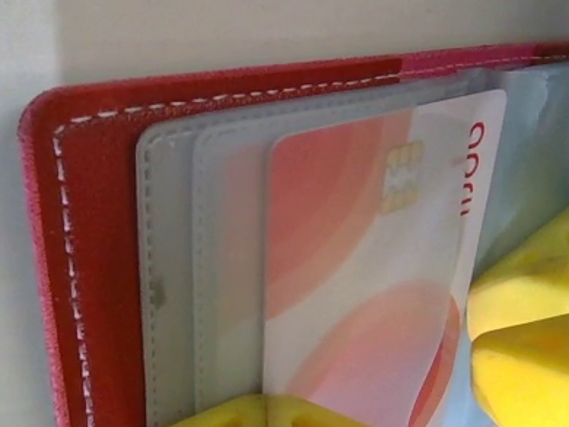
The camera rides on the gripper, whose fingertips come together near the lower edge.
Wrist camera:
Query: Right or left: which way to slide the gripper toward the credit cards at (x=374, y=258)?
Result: Right.
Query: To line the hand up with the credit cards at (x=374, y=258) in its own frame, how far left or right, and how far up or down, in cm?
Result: Right by 1.8cm and up by 2.3cm.
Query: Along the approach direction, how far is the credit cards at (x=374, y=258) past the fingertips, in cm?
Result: 1.5cm.
